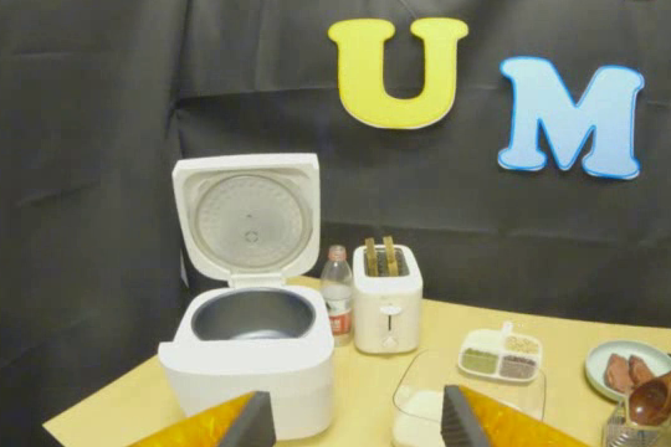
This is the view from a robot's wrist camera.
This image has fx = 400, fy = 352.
which one closer to camera, the toaster or the white rice cooker?
a) the white rice cooker
b) the toaster
a
teleop here, will the toaster fit between the pads at 5 centimeters open?
a) Yes
b) No
b
Give the 3D distance separating the white rice cooker at x=250, y=355 and the small bottle at x=338, y=294.
a) 56.4 centimeters
b) 31.2 centimeters
b
What's the range from the camera to the small bottle?
a) 281.8 centimeters
b) 536.2 centimeters
c) 77.8 centimeters
d) 148.1 centimeters
c
